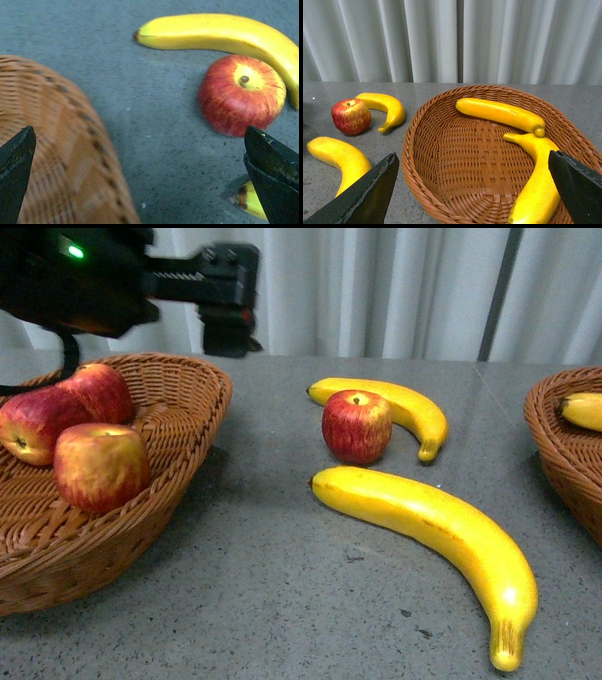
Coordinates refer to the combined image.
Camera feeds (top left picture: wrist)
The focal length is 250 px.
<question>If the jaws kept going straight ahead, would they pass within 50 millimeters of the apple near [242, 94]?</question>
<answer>No</answer>
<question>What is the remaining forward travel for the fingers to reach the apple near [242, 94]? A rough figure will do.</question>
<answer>3 inches</answer>
